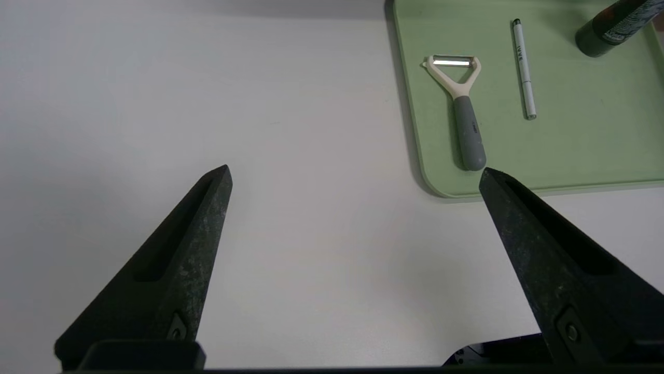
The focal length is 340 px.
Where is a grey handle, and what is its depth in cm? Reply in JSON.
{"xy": [473, 155], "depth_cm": 34.7}
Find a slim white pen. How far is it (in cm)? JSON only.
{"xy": [524, 68], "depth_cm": 40.7}
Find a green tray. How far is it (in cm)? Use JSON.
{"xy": [591, 143], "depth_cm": 40.3}
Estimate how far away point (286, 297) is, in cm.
30.1
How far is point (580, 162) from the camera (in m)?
0.393
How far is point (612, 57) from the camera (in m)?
0.447
